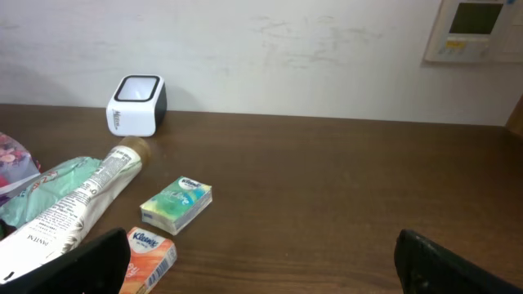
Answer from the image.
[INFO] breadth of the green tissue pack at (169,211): 7 cm
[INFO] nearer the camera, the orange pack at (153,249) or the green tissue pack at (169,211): the orange pack
